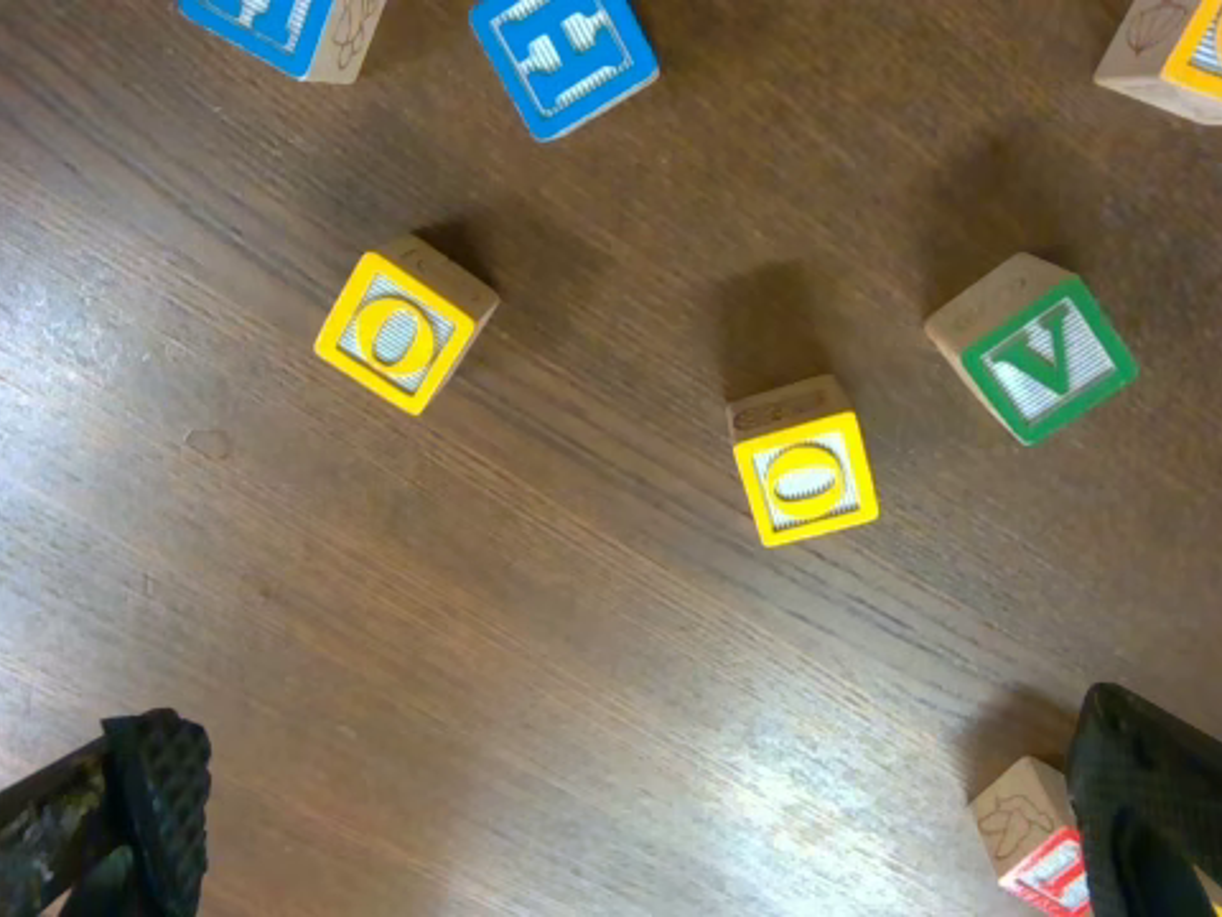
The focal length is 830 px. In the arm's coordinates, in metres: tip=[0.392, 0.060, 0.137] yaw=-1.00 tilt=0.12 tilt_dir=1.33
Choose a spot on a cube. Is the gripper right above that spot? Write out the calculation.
Cube: pixel (795, 424)
Where the gripper would land: (651, 392)
Gap right in the image: about 0.035 m
Gap up in the image: about 0.001 m
Image right, in the arm's axes = (cos(yaw), sin(yaw)) = (cos(-1.00), sin(-1.00)) = (0.540, -0.841)
Image up, in the arm's axes = (-sin(yaw), cos(yaw)) = (0.841, 0.540)
Move = gap right * image right + gap up * image up = 0.035 * (0.540, -0.841) + 0.001 * (0.841, 0.540) = (0.020, -0.029) m
New position = tip + move = (0.392, 0.060) + (0.020, -0.029) = (0.412, 0.031) m
Distance to move = sqrt(0.020^2 + (-0.029)^2) = 0.035 m
Lined up (within 0.02 m)? 0.035 >= 0.02, so no
